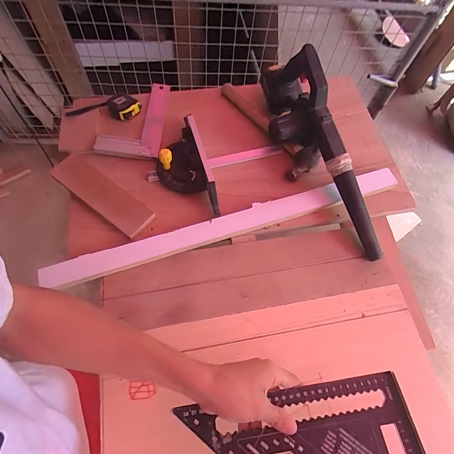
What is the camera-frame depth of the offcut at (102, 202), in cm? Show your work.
Opposite edges: (60, 162), (145, 227)
True span across the view ≈ 22.4 cm
Span in the image = √((145 − 60)² + (227 − 162)²) = 107 px
Focal length ≈ 300 px
Distance from the camera = focal length × true span ÷ span in the image = 300 × 22.4 ÷ 107 = 62.8 cm
